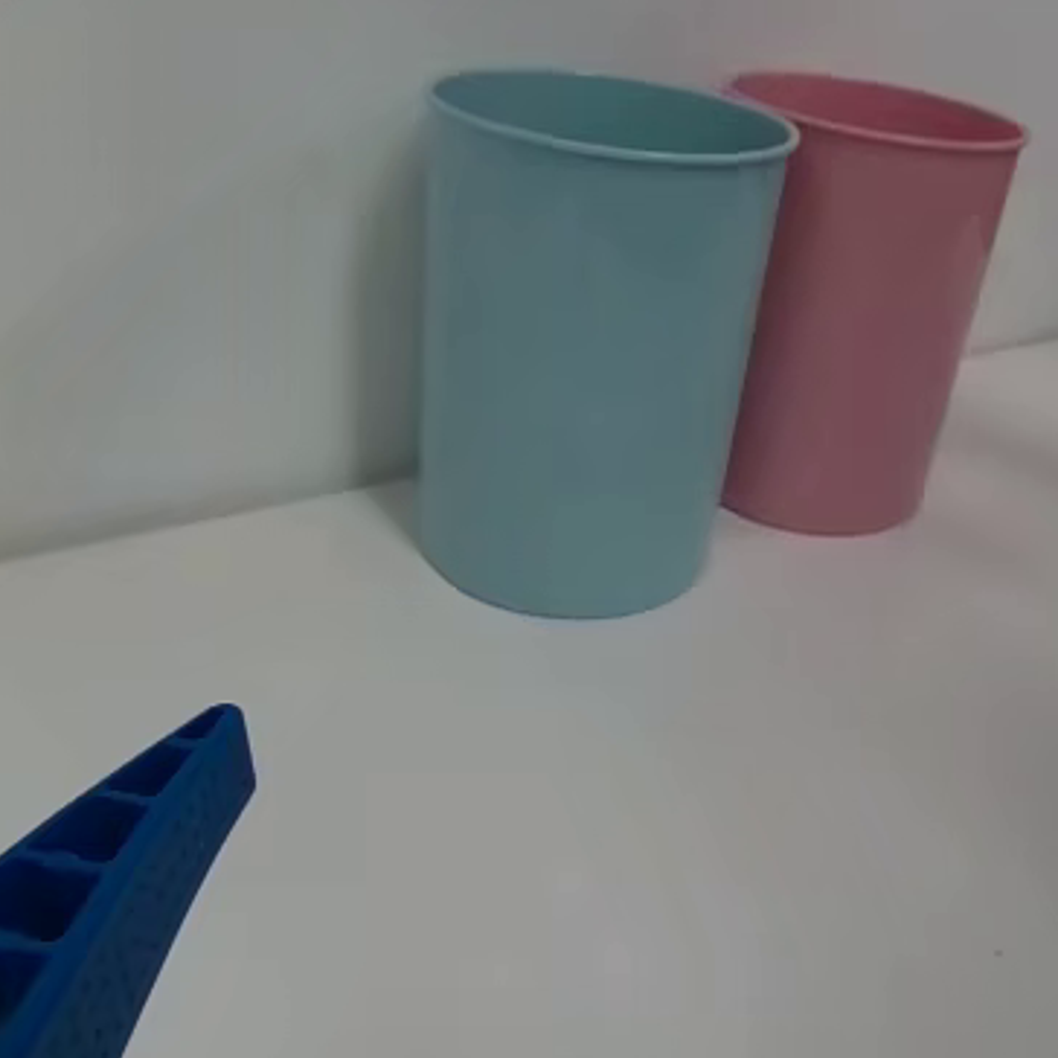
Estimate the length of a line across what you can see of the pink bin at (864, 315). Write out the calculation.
True span ≈ 25.6 cm
Edge pixels: (805, 532), (880, 84)
Span in pixels = √((880 − 805)² + (532 − 84)²) = 454 px
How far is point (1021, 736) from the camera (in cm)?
46.3
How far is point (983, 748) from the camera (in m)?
0.454
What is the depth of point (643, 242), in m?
0.434
